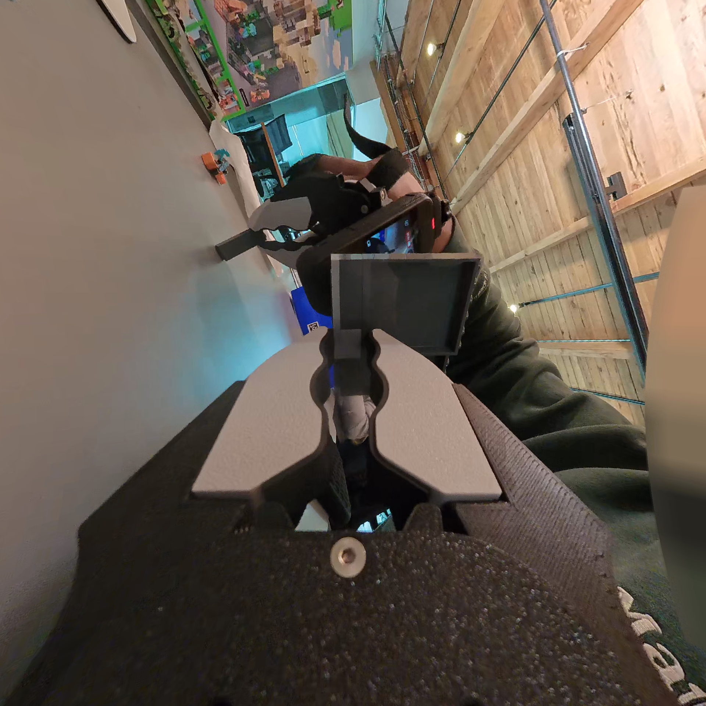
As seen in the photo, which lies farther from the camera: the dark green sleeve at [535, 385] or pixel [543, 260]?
Pixel [543, 260].
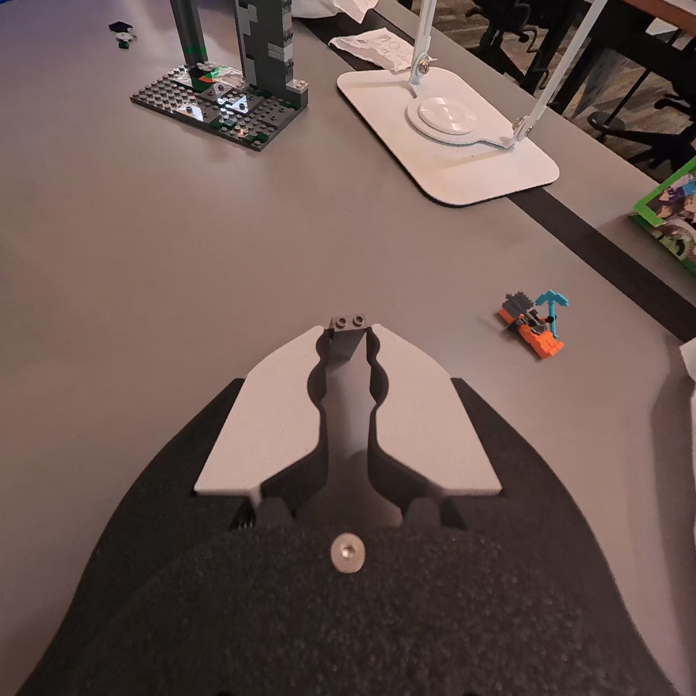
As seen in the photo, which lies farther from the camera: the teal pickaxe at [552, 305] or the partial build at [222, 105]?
The partial build.
